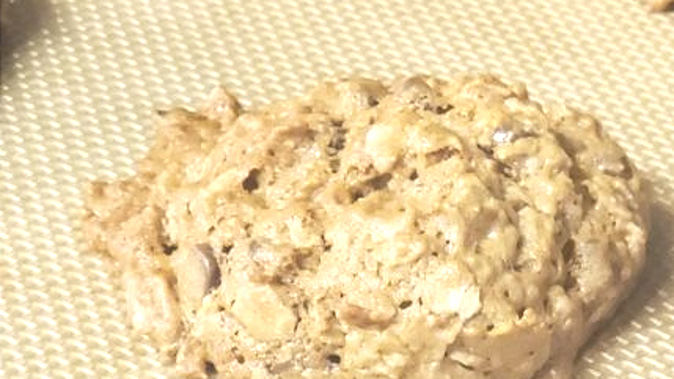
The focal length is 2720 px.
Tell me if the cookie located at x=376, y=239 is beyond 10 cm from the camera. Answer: yes
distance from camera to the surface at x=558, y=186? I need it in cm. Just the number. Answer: 34.1
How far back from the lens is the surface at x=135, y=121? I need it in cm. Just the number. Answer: 36.9
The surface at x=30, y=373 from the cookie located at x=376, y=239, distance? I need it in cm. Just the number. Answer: 4.7
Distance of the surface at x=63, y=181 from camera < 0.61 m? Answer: yes
